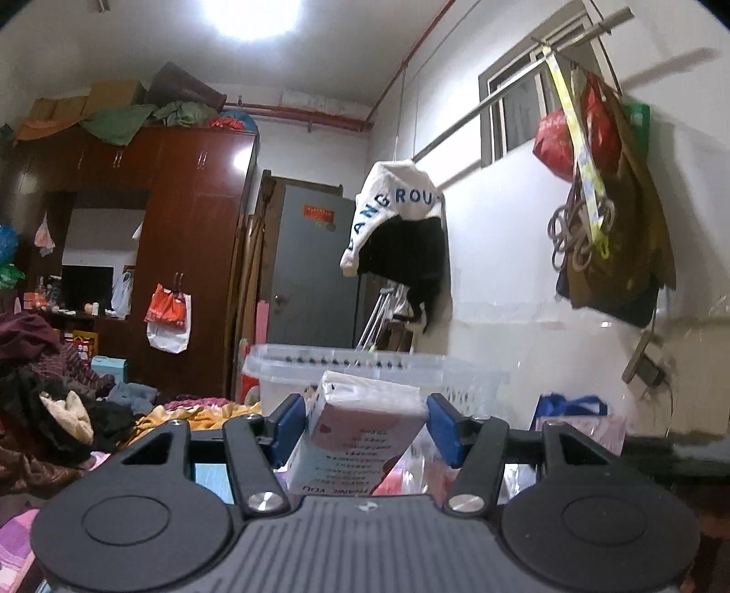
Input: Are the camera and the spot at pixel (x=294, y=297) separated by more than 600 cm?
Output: no
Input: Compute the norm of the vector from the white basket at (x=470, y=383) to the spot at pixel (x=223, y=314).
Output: 235 cm
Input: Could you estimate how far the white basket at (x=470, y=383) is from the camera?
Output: 33 cm
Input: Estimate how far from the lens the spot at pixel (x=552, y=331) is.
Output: 94 cm
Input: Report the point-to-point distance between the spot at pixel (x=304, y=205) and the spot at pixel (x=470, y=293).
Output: 196 cm
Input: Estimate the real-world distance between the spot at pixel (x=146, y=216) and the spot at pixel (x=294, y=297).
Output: 144 cm
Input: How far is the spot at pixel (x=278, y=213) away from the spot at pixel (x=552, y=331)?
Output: 250 cm
